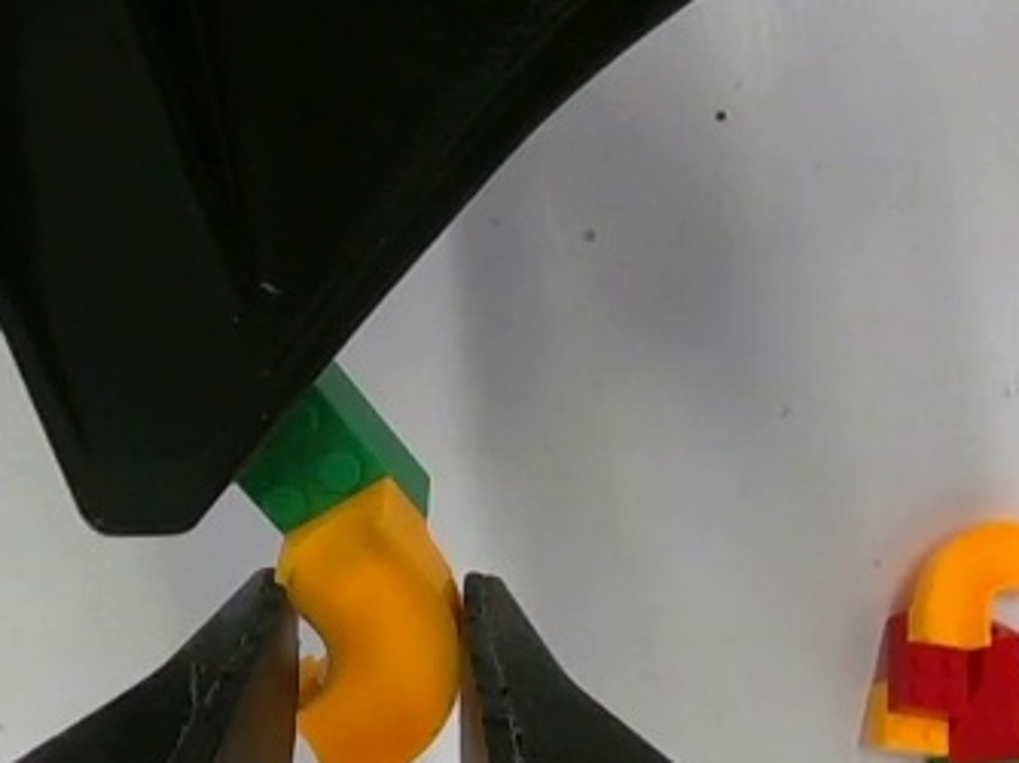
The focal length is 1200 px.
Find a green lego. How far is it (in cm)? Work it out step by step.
Position in the image: (331, 444)
Opposite edges: (275, 527), (389, 430)
Size in the image = sqrt((389 - 275)**2 + (527 - 430)**2) = 150 px
True size ~ 1.8 cm
Depth = focal length * true size / size in the image = 1200 * 1.8 / 150 = 14.4 cm
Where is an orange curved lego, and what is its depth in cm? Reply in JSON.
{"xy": [367, 578], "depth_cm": 13.5}
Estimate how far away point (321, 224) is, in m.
0.10
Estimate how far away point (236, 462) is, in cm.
12.0
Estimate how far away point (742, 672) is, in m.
0.30
